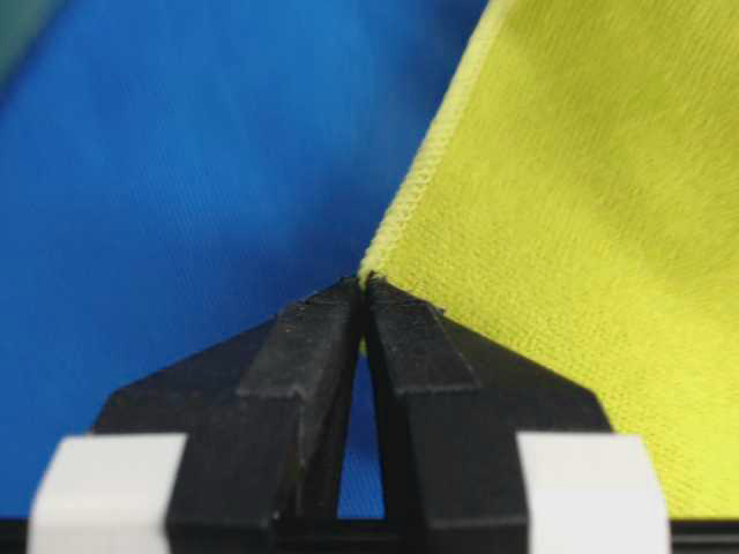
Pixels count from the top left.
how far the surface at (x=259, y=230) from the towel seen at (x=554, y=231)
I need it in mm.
about 83 millimetres
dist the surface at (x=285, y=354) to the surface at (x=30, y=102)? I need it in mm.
about 158 millimetres
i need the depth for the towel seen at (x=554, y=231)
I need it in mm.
about 184 millimetres
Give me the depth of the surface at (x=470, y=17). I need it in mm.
about 232 millimetres
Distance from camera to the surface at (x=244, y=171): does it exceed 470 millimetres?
no
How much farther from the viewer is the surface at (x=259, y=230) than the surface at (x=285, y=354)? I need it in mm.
about 108 millimetres
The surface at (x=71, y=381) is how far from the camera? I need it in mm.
about 198 millimetres
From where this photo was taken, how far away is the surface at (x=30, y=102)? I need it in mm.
about 220 millimetres
